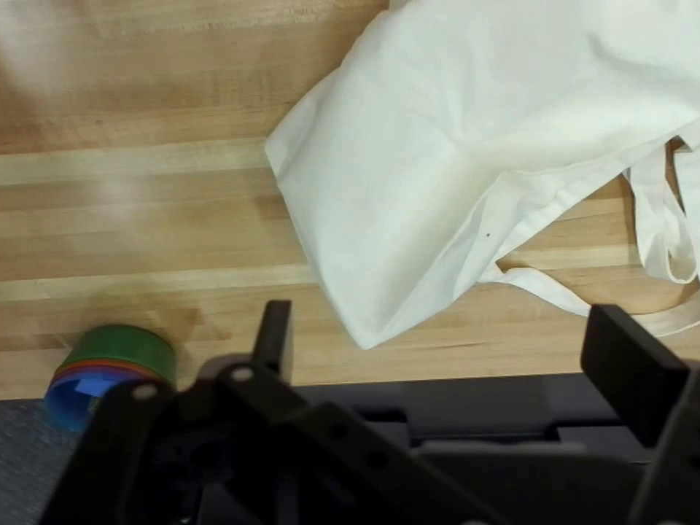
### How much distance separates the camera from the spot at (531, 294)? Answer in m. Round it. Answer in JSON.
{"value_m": 0.51}

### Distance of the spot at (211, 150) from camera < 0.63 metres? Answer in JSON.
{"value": true}

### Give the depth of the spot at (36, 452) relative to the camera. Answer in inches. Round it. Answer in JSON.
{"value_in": 112}

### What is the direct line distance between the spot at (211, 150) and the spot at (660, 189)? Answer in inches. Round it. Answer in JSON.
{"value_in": 13}

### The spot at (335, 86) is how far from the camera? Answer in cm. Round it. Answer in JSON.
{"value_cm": 28}

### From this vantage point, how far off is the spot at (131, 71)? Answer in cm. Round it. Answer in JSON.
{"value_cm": 34}

